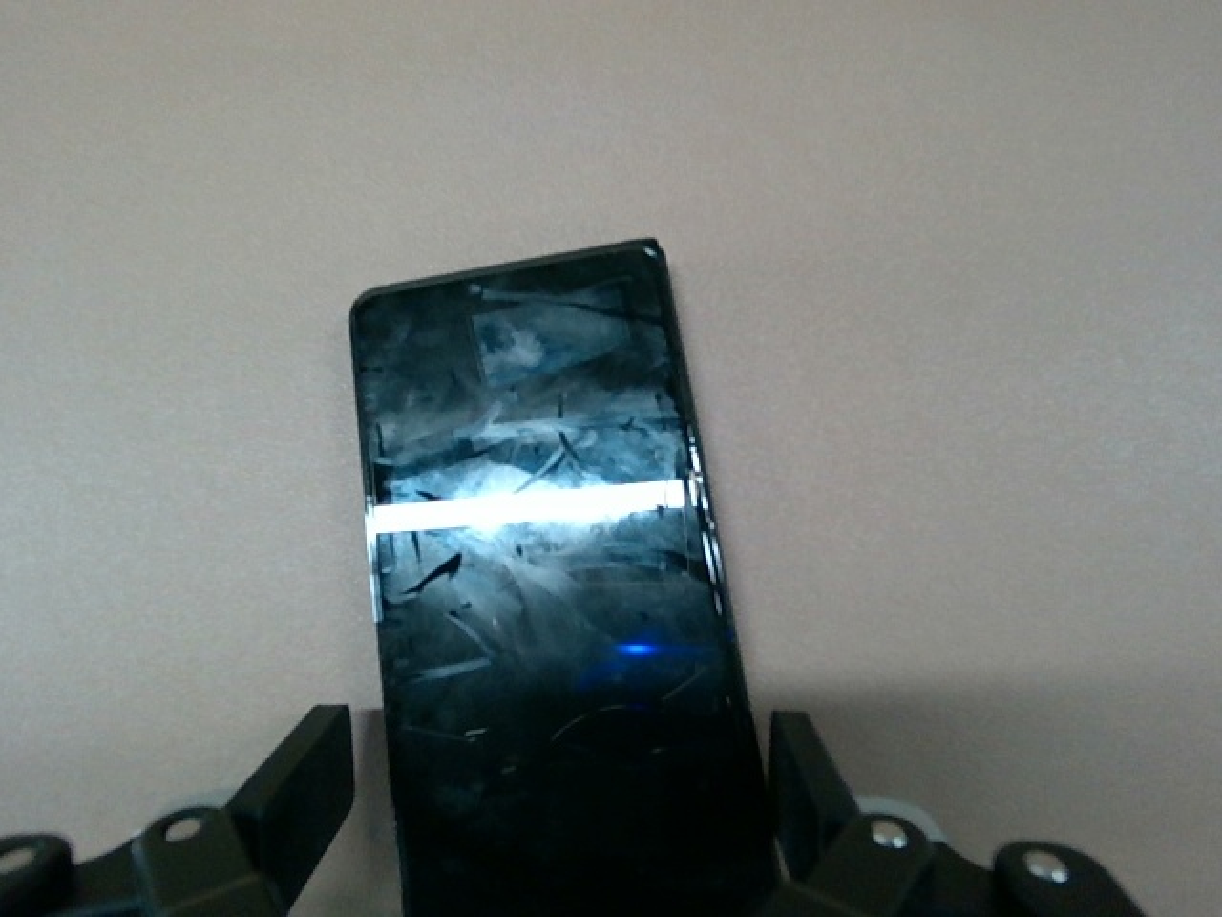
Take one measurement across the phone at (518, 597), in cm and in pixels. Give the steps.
Physical size ≈ 7.3 cm
Endpoints: (374, 615), (721, 574)
Apparent size = √((721 − 374)² + (615 − 574)²) = 349 px
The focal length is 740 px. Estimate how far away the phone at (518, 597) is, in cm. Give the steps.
Depth = focal length × physical size ÷ apparent size = 740 × 7.3 ÷ 349 = 15.5 cm
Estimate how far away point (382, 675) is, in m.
0.153
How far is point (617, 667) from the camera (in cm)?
15.0
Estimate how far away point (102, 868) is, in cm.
10.5
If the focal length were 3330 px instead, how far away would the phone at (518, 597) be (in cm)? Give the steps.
Depth = focal length × physical size ÷ apparent size = 3330 × 7.3 ÷ 349 = 69.7 cm
